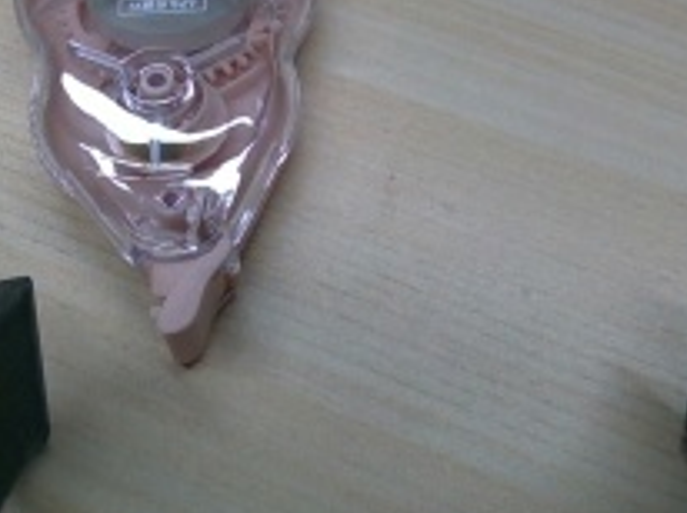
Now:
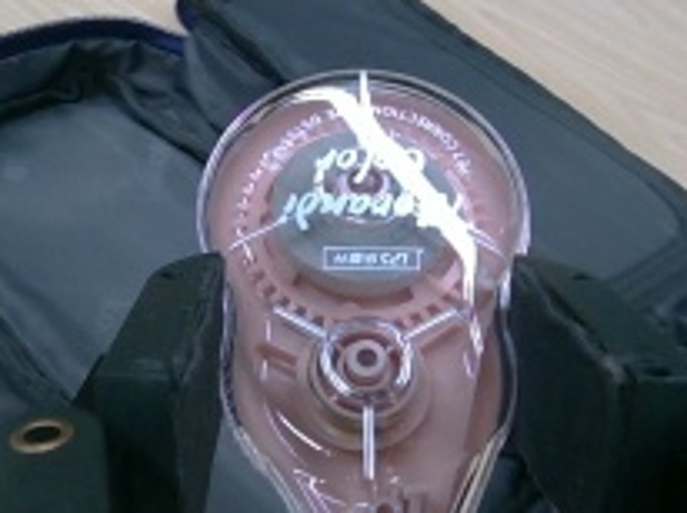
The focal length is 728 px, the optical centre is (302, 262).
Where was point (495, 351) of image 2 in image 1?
moved
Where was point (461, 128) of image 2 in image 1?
moved
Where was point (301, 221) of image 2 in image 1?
moved
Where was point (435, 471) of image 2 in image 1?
moved
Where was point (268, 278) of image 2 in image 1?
moved
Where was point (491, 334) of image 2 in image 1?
moved
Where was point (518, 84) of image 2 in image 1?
out of view
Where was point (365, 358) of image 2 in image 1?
moved
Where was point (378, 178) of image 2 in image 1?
moved
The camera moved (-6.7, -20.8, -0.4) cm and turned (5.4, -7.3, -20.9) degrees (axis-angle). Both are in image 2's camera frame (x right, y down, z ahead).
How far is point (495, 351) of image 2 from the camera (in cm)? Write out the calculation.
In image 1: it moved, so can't triangulate
Depth ~ 9.5 cm
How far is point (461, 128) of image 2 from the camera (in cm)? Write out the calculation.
In image 1: it moved, so can't triangulate
Depth ~ 10.7 cm
